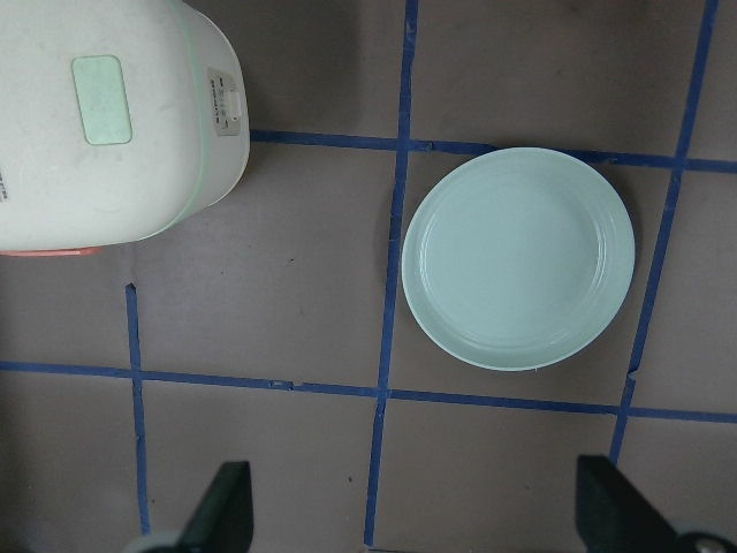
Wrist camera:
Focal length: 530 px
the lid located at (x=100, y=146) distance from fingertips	24.4 cm
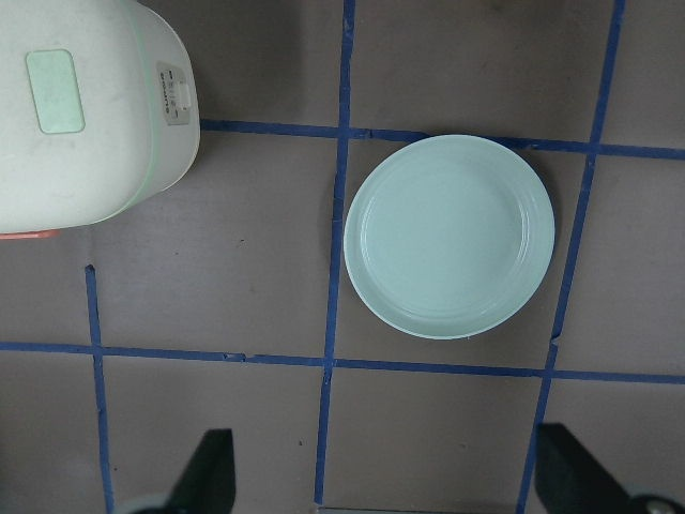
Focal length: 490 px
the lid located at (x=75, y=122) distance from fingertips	25.0 cm
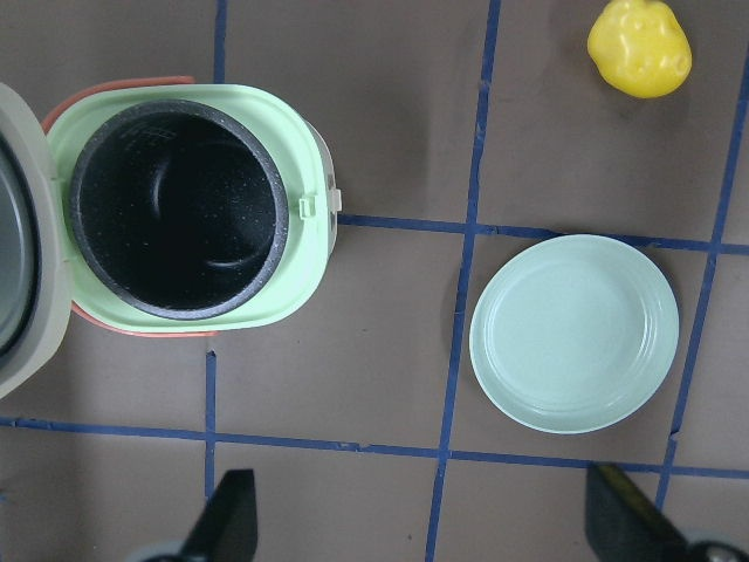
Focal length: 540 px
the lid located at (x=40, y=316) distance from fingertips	27.5 cm
